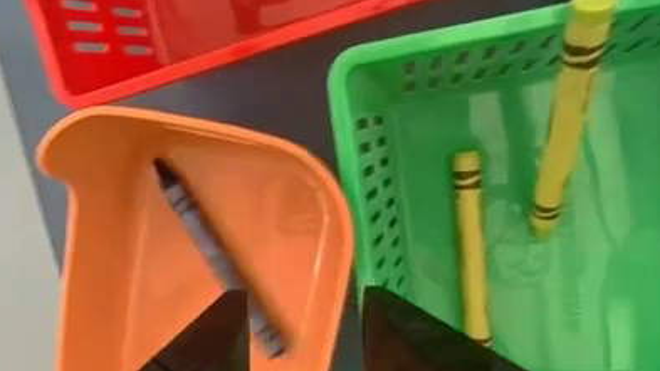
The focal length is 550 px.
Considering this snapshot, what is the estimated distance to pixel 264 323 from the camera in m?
0.213

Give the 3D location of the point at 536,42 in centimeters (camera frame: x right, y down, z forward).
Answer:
(5.2, -3.6, 15.3)

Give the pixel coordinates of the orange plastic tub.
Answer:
[219,281]

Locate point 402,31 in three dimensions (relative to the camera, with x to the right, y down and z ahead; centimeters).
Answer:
(2.4, -5.3, 19.9)

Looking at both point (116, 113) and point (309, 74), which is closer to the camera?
point (116, 113)

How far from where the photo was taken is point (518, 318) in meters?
0.203

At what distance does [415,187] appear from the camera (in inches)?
7.97

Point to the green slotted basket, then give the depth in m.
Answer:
(657, 130), 0.191 m

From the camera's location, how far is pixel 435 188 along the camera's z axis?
0.662 ft

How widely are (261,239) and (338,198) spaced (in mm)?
72

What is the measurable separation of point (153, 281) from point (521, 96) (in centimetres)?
15.5

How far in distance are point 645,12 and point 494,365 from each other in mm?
106

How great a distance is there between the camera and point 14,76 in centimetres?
22.2

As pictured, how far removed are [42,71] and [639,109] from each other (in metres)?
0.221

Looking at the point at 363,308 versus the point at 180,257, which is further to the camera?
the point at 180,257

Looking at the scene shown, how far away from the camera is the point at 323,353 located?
0.154m

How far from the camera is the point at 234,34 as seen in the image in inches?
8.02

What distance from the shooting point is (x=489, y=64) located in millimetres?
170

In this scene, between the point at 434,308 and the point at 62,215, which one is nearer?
the point at 434,308
